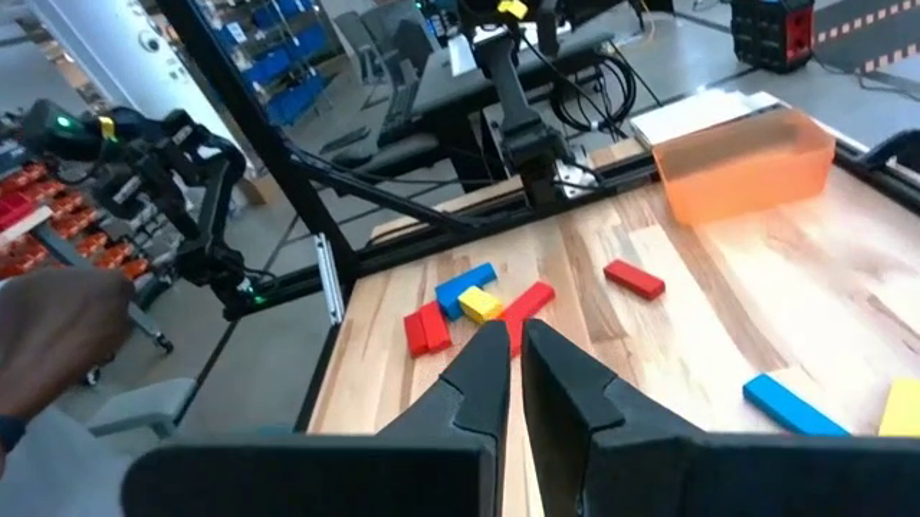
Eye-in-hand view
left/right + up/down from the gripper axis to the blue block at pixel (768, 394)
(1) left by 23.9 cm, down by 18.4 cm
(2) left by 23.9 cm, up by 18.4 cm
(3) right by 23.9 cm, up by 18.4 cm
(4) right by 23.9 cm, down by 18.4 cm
(4)

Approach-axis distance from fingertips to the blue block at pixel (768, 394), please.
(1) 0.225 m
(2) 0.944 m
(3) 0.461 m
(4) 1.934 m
(1)

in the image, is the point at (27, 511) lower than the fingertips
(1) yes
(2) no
(1)

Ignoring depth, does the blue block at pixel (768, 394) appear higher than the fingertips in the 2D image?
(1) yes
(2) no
(2)

